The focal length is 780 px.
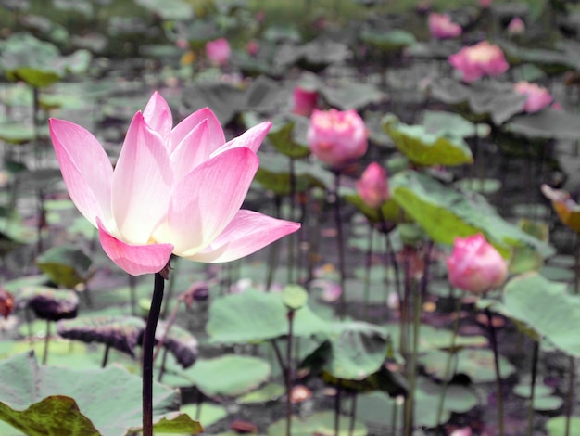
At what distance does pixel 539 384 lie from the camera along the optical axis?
4.85 ft

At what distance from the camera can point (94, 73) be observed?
4312 mm

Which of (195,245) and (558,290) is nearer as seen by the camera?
(195,245)

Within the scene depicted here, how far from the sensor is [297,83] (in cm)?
205

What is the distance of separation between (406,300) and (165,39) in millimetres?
3879

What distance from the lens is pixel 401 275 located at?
188 centimetres

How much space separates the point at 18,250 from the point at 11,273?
0.59 ft

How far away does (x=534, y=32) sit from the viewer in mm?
3770

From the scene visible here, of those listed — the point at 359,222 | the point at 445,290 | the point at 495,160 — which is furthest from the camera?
the point at 495,160

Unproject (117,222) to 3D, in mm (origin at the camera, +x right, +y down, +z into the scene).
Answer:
(-113, 3, 507)

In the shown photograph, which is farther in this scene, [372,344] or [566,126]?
[566,126]

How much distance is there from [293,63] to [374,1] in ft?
3.61

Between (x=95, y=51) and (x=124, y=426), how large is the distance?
3517 mm

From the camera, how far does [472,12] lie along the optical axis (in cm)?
422

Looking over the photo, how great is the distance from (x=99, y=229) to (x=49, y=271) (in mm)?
692

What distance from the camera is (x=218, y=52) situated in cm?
290

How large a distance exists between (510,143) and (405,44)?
114 cm

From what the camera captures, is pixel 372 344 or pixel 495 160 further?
pixel 495 160

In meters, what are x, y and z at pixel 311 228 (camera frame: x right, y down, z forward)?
(0.07, 0.03, 2.37)

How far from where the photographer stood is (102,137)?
3043 mm

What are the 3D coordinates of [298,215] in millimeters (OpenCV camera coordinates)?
(27, -7, 2414)

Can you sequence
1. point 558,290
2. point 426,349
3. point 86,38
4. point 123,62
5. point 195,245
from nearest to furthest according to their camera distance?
point 195,245 < point 558,290 < point 426,349 < point 86,38 < point 123,62

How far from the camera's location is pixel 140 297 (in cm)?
175
